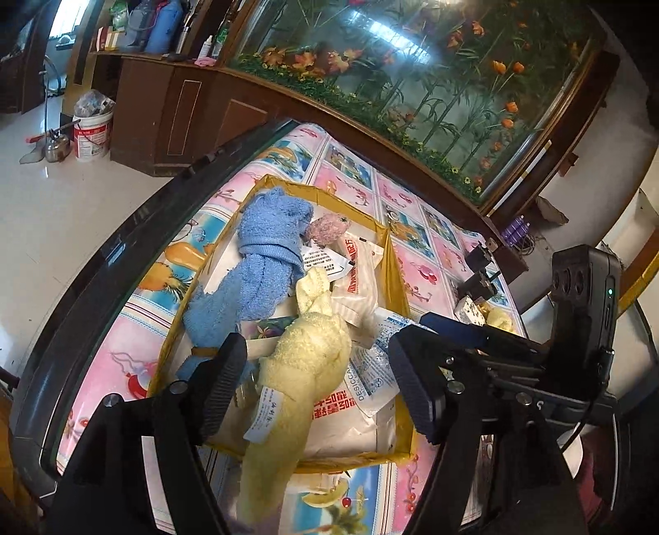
Operator: please estimate depth for the surface at x=323, y=404
Answer in inches.
Robot: 6.6in.
Operator: please estimate depth for the surface at x=440, y=91
Answer in inches.
Robot: 39.6in.
Operator: please estimate depth for the surface at x=483, y=357
Answer in inches.
Robot: 4.5in.
Operator: please estimate depth for the surface at x=174, y=77
Answer in inches.
Robot: 33.6in.
Operator: please estimate depth for the surface at x=321, y=144
Answer in inches.
Robot: 21.6in.
Operator: please estimate depth for the surface at x=518, y=308
Answer in inches.
Robot: 55.1in.
Operator: What's the length of the vector from the surface at x=440, y=91 to the surface at x=321, y=144 (inches)?
Robot: 41.2in.
